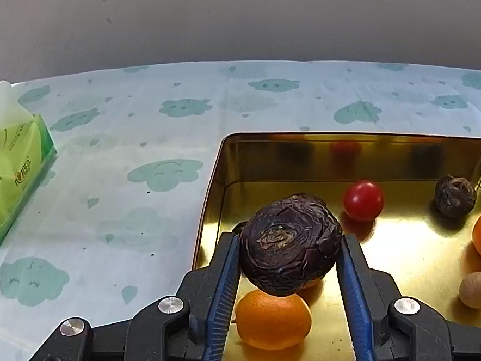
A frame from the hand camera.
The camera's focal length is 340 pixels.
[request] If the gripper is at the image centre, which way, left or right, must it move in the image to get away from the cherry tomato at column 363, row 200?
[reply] left
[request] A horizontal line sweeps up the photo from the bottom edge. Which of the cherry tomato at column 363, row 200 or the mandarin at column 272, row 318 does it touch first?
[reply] the mandarin
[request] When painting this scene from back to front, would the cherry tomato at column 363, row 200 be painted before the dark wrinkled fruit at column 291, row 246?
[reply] yes
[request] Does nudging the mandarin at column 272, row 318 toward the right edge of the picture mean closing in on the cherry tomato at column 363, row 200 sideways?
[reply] yes
